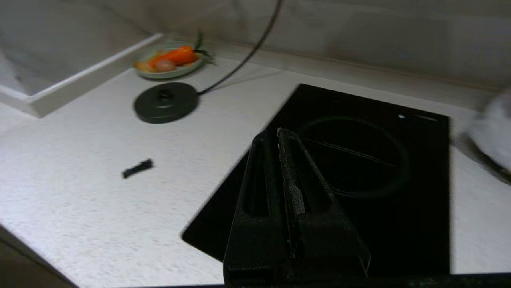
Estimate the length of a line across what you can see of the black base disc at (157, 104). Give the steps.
Actual size ≈ 13.0 cm
Edge pixels: (135, 111), (197, 94)
Apparent size = √((197 - 135)² + (111 - 94)²) = 64 px
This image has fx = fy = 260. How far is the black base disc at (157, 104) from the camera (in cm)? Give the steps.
Depth = focal length × actual size / apparent size = 260 × 13.0 / 64 = 52.8 cm
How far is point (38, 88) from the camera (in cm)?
54.1
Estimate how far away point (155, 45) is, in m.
0.730
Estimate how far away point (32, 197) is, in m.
0.397
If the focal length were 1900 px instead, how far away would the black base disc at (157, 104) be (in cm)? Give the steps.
Depth = focal length × actual size / apparent size = 1900 × 13.0 / 64 = 385.9 cm
